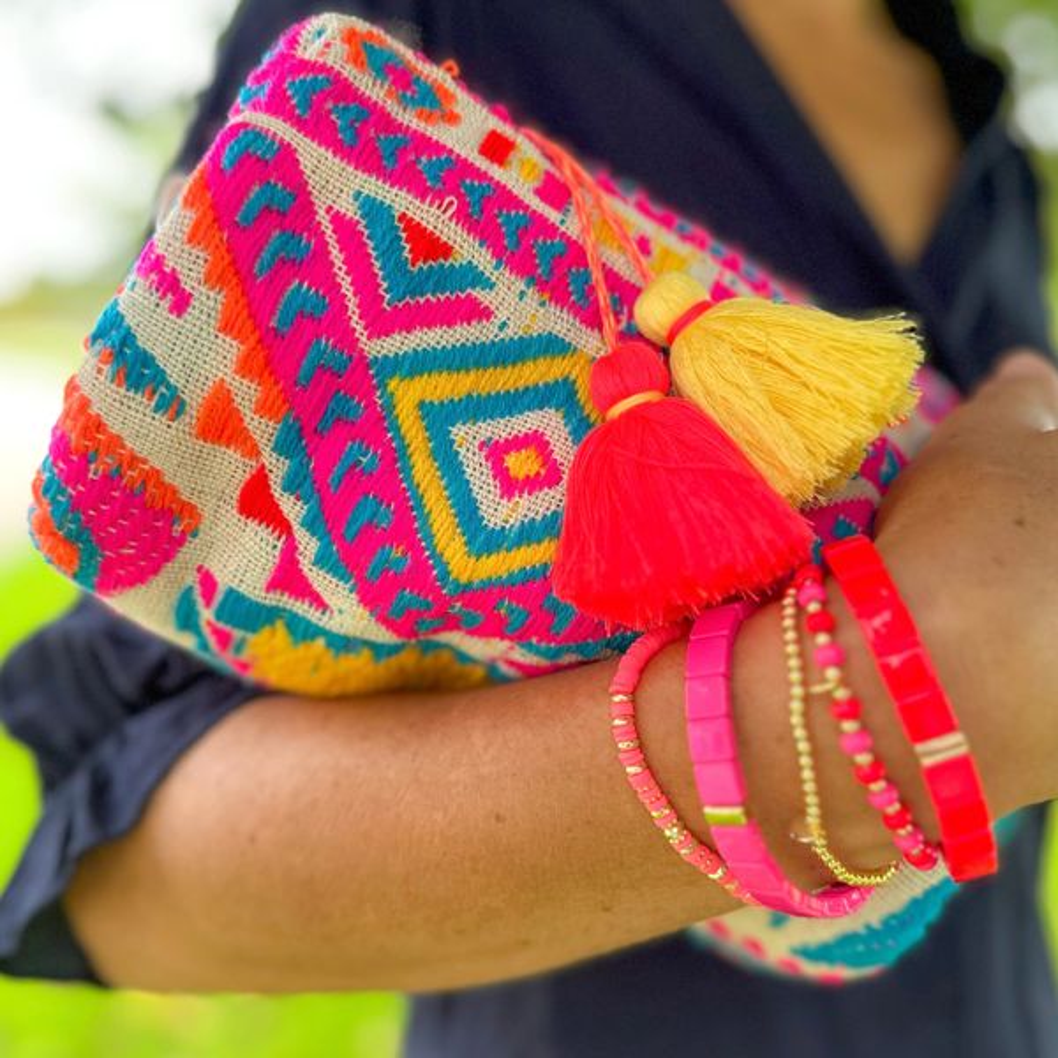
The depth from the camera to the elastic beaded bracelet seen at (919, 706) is 11.2 in.
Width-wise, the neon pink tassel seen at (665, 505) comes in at 2.0 in.
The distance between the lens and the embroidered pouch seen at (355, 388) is 13.1 in.
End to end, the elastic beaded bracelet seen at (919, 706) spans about 2.4 in.
